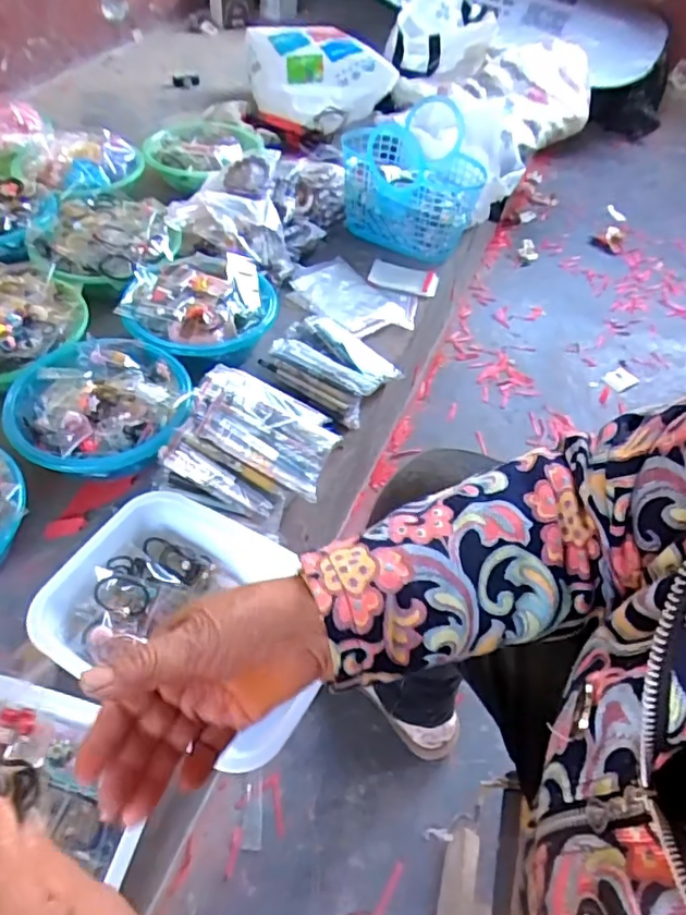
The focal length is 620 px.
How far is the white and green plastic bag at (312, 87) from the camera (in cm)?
153.4
